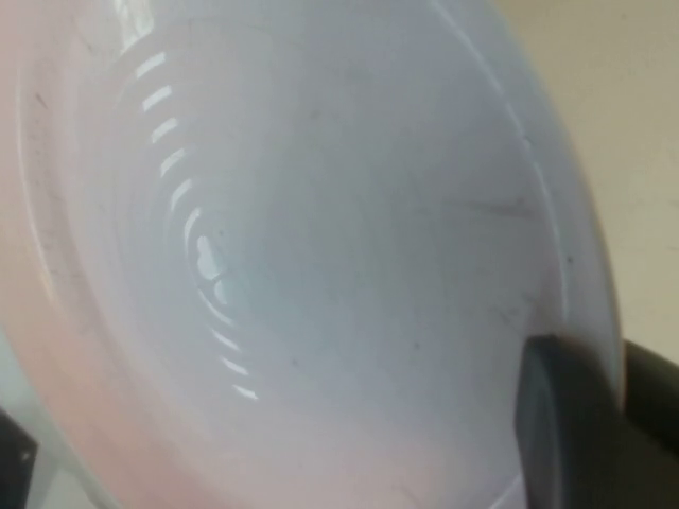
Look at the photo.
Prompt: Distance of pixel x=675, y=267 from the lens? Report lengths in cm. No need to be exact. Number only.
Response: 23

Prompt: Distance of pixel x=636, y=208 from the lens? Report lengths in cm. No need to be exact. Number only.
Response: 23

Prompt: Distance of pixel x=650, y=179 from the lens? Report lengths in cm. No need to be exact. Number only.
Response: 23

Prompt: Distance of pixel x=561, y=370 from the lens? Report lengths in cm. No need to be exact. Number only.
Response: 10

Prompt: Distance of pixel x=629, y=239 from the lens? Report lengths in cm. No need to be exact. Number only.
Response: 23

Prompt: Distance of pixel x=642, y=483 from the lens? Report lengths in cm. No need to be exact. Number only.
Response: 7

